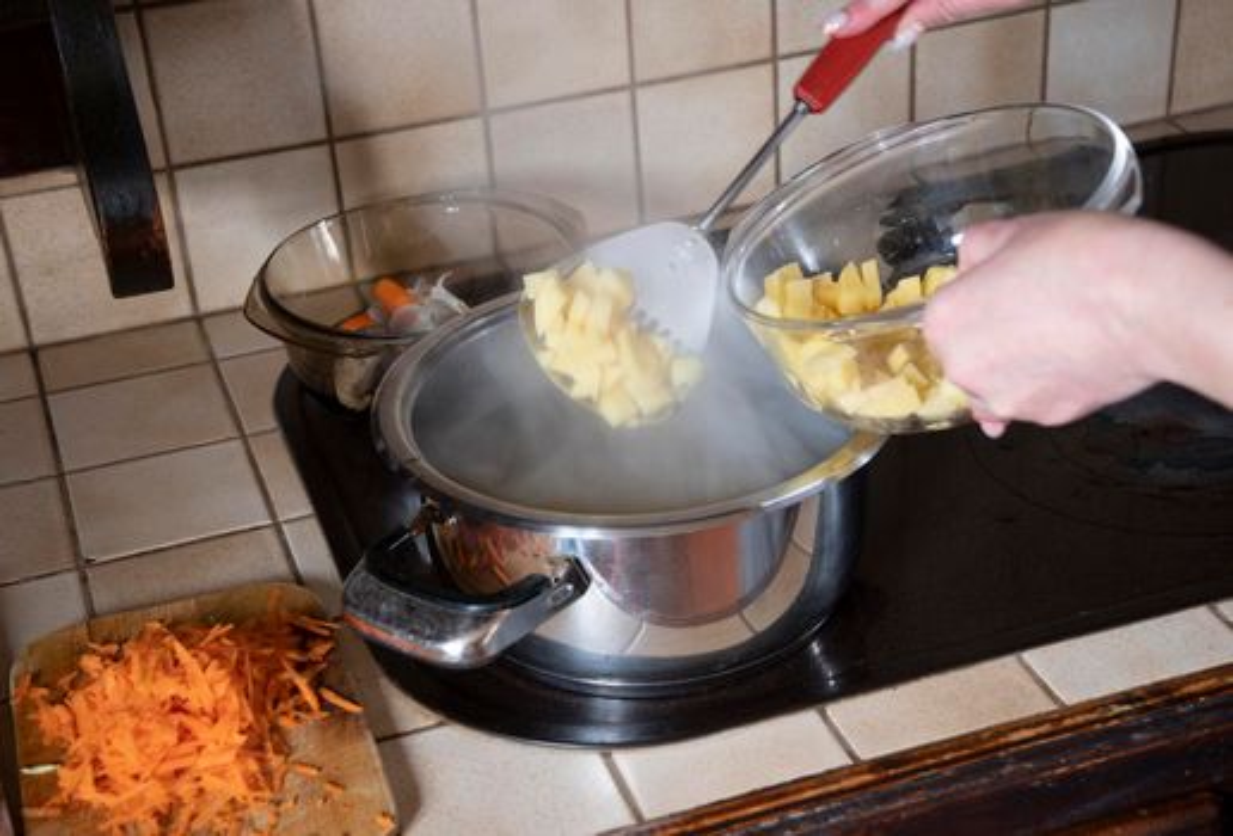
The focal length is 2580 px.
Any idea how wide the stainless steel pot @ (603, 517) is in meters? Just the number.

0.23

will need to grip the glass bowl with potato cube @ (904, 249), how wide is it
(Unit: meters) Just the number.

0.21

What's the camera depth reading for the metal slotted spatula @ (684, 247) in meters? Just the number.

1.37

